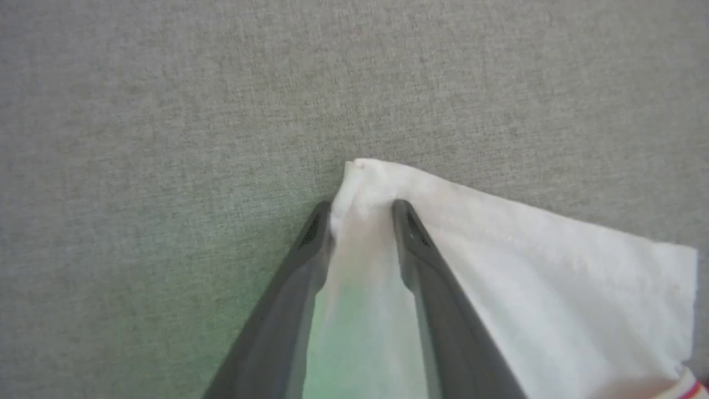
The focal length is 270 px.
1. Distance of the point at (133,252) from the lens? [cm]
10.1cm, roughly.
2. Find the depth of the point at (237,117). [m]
Depth: 0.103m.
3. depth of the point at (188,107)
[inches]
I'd say 4.0in.
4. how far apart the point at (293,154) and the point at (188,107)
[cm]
Estimated: 4.4cm.
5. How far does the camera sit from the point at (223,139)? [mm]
About 104mm from the camera.
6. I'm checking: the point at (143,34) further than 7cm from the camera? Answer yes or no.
yes
